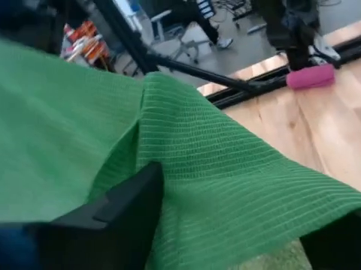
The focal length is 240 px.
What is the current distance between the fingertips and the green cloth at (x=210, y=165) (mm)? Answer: around 12 millimeters
